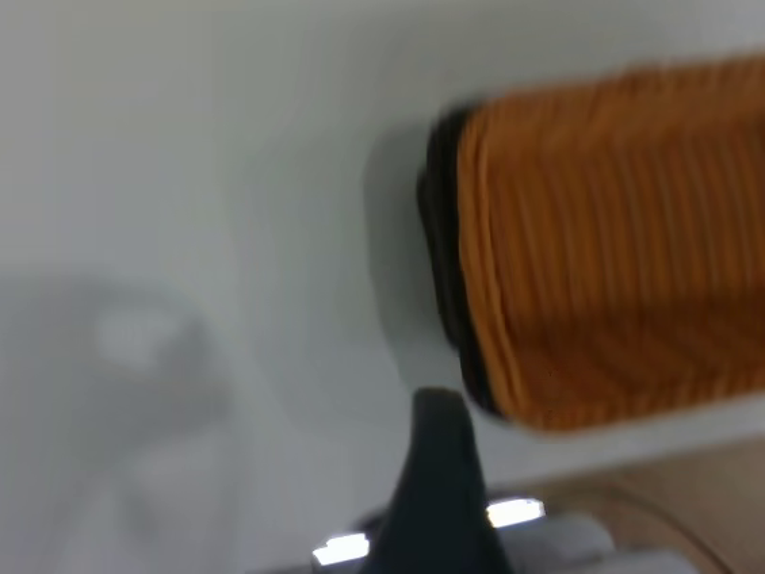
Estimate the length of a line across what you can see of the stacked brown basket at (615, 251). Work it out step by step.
Physical size ≈ 19.3 cm
Edge pixels: (583, 82), (641, 416)
Size in the image = √((641 − 583)² + (416 − 82)²) = 339 px
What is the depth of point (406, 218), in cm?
57.9
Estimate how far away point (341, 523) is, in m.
0.549
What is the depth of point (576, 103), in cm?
48.4
